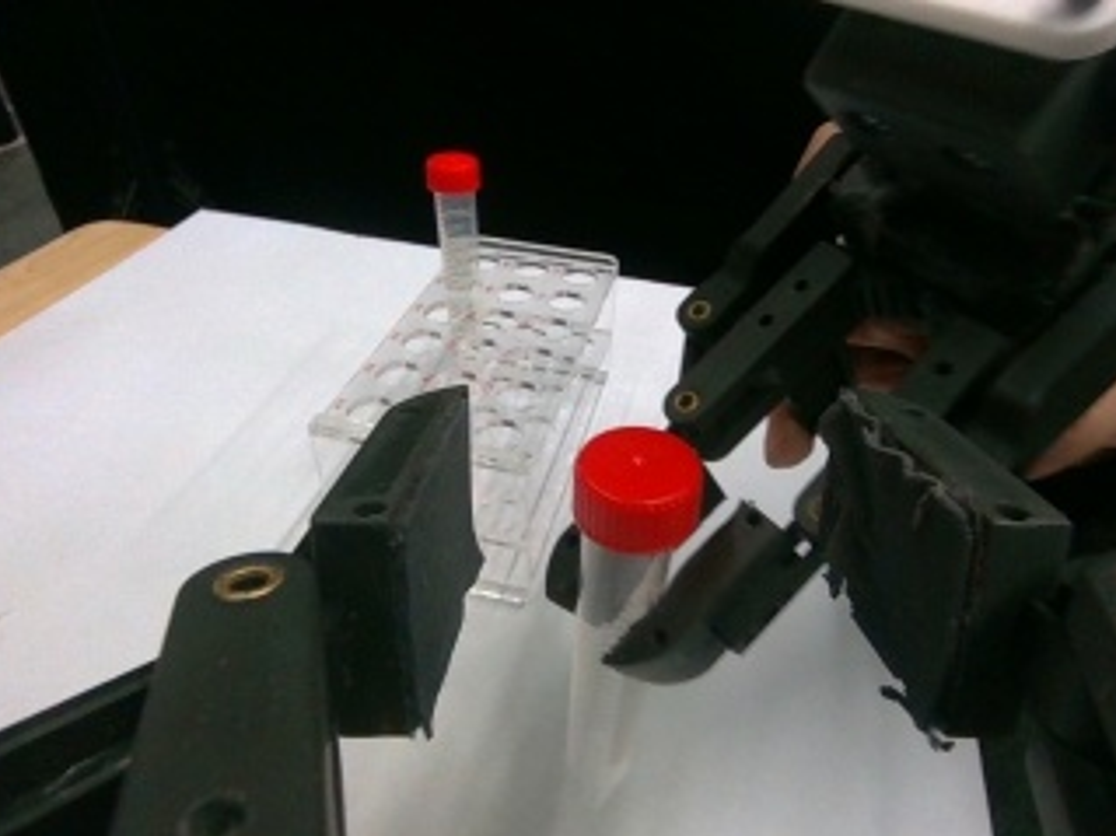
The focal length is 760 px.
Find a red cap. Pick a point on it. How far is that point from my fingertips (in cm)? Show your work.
Where the fingertips would meet: at (645, 471), depth: about 11.4 cm
Red cap: at (638, 470), depth: about 12.4 cm
Ahead = object depth - fingertip depth = 12.4 - 11.4 = 1.0 cm
Right of the fingertips: about 0.0 cm
Down from the fingertips: about 0.1 cm
Total distance = sqrt(ahead^2 + right^2 + down^2) = sqrt(1.0^2 + 0.0^2 + 0.1^2) = 1.0 cm
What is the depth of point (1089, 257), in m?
0.129
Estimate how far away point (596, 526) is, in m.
0.125
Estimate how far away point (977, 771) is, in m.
0.248
